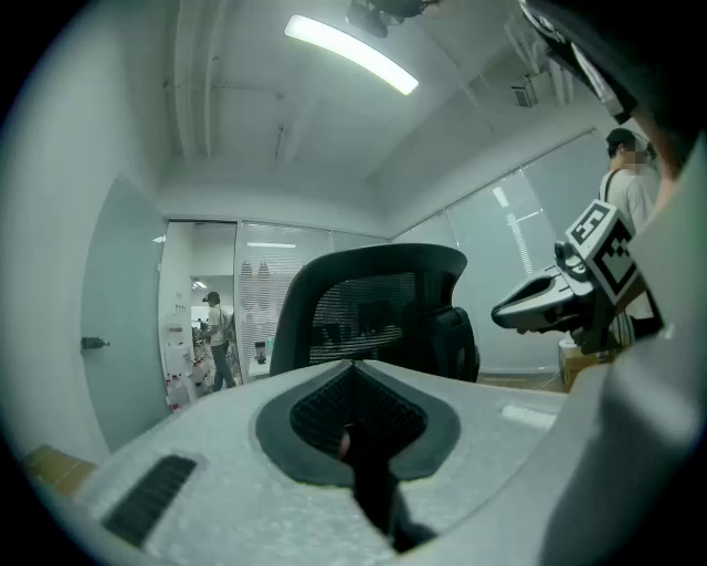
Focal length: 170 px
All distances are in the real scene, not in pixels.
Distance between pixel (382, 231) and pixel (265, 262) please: 2.11 metres
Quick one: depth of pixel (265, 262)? 2.00 metres
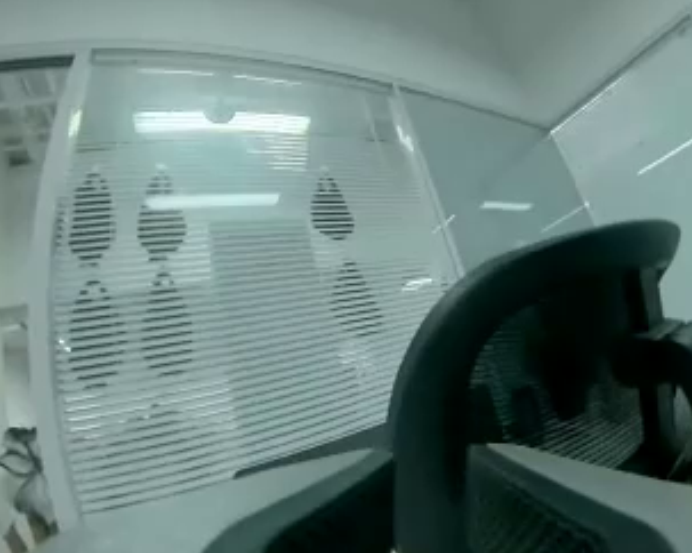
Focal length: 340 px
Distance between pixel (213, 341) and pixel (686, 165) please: 2.28 metres
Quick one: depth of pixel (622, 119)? 1.50 metres
